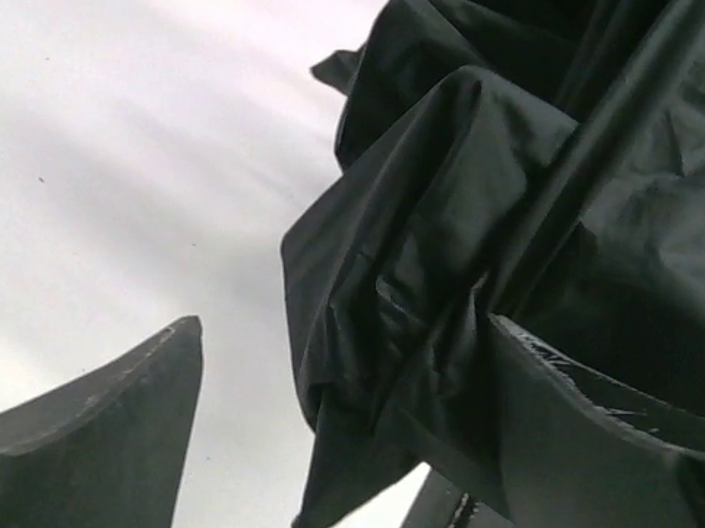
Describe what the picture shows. A bunched-up piece of smooth black material lies on a white surface with a few dark specks, with two dark gripper fingers reaching in from the bottom of the view.
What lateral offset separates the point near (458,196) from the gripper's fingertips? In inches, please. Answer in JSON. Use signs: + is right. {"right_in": 1.1}
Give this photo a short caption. Crumpled black fabric on white surface
